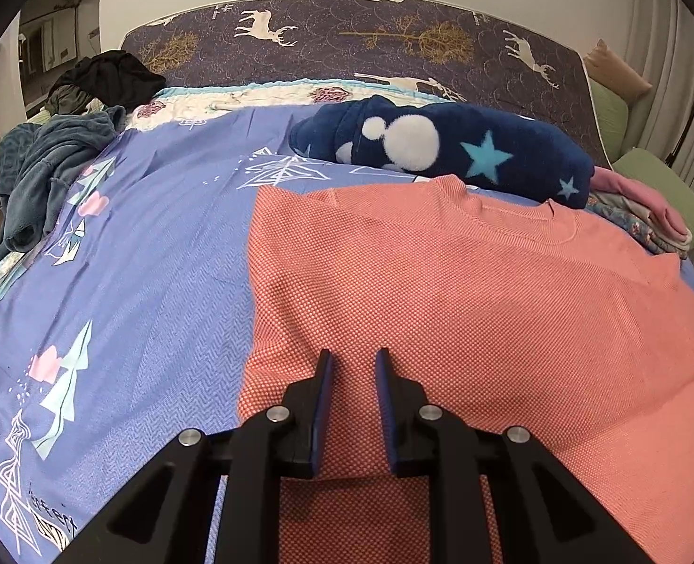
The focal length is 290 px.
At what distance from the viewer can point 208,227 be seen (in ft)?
0.67

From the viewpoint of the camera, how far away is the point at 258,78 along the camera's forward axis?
649 millimetres

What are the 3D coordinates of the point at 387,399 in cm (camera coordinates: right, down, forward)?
(1.3, 3.8, 8.8)

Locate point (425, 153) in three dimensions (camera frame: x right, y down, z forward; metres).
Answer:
(0.082, -0.134, 0.276)

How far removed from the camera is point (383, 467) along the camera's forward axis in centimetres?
8.8

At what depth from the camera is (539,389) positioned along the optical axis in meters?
0.11

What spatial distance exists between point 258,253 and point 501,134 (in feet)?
0.86

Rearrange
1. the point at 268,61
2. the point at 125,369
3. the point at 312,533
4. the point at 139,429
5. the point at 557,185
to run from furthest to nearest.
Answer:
the point at 268,61, the point at 557,185, the point at 125,369, the point at 139,429, the point at 312,533

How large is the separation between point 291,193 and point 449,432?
15.4 cm

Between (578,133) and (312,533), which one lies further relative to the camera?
(578,133)

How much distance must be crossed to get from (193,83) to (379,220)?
909mm

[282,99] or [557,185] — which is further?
[282,99]

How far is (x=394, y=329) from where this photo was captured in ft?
0.42

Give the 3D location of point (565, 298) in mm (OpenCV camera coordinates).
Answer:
(140, 10, 147)

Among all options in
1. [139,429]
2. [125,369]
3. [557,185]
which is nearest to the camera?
[139,429]

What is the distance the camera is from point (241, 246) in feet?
0.59

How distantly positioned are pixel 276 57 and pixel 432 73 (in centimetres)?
47.6

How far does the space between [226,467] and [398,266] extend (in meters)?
0.13

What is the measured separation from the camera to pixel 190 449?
0.06 metres

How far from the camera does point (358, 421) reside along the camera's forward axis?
0.328 ft

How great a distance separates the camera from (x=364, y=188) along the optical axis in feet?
0.67

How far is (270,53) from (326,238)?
90.3 centimetres

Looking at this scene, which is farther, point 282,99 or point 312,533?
point 282,99
